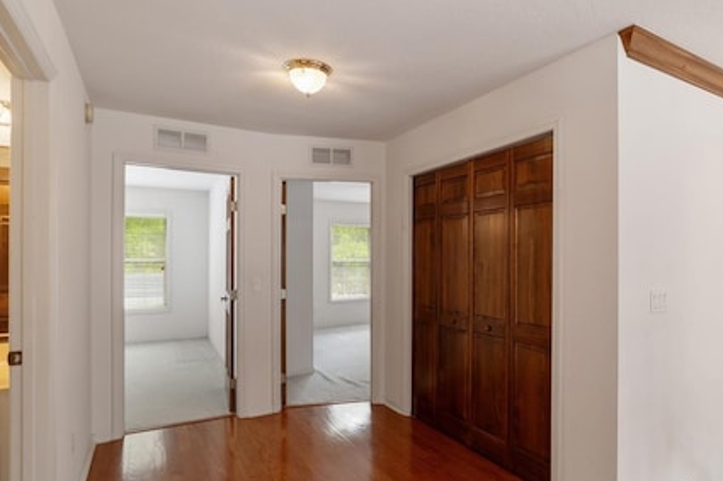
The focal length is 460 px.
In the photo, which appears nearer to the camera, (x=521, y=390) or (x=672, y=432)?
(x=672, y=432)

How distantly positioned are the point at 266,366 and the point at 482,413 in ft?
6.37

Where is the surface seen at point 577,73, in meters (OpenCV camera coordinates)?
(1.18, -0.90, 2.41)

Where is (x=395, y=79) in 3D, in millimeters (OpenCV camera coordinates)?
(235, -1009, 2923)

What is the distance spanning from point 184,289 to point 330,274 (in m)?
2.63

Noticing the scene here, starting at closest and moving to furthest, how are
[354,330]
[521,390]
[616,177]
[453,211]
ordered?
[616,177] < [521,390] < [453,211] < [354,330]

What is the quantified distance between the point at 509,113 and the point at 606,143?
2.59 ft

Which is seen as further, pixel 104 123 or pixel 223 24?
pixel 104 123

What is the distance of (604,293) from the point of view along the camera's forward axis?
2.20 meters

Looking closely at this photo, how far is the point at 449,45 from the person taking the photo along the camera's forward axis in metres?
2.44

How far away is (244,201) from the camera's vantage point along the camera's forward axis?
13.4ft

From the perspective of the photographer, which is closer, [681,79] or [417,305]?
[681,79]

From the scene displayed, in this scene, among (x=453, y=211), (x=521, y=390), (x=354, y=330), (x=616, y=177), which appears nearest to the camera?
(x=616, y=177)

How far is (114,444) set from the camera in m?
3.53

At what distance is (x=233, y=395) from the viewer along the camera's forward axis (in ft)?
13.6

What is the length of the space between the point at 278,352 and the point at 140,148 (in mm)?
1993

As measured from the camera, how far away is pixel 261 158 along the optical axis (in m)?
4.17

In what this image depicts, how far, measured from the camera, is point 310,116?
3.71 meters

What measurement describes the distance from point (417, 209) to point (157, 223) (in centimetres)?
536

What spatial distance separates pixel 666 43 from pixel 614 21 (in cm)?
39

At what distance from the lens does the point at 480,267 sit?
3235mm

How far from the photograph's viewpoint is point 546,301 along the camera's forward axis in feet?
8.62

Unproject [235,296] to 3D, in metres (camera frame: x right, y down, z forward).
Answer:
(-1.07, 0.50, 4.10)
